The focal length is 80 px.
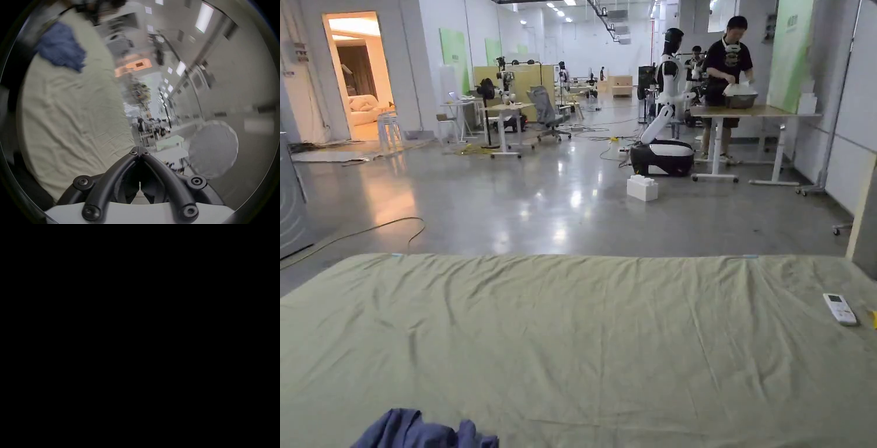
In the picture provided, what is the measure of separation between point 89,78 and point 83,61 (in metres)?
0.10

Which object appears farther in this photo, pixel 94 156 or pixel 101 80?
pixel 101 80

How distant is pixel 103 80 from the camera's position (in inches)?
21.46

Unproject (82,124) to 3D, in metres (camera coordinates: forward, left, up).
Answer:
(0.302, 0.254, -0.053)

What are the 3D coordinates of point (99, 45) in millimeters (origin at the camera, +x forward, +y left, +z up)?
(502, 348, 573)

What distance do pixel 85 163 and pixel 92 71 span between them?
0.49m

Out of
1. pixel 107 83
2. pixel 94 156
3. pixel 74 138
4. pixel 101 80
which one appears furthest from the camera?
pixel 107 83

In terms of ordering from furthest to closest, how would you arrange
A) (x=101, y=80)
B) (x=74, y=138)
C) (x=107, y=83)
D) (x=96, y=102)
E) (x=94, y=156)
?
1. (x=107, y=83)
2. (x=101, y=80)
3. (x=96, y=102)
4. (x=94, y=156)
5. (x=74, y=138)

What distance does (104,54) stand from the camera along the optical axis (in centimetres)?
60.6

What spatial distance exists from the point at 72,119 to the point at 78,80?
0.598ft

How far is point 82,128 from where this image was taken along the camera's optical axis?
299 mm

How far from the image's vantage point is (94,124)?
0.39m

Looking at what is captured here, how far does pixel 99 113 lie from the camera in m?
0.45

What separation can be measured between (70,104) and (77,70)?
0.17 m

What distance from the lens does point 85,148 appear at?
0.29 metres

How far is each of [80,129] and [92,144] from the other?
0.11 m

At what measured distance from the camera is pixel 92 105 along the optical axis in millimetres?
394

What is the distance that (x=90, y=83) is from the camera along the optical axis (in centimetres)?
38.7

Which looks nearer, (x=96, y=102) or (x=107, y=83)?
(x=96, y=102)

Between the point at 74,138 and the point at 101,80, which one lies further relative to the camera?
the point at 101,80

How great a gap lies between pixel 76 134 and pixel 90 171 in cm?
17.8

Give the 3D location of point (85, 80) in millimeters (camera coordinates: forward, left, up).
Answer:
(349, 279, 162)

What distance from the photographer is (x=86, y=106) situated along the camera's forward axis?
34.6 cm
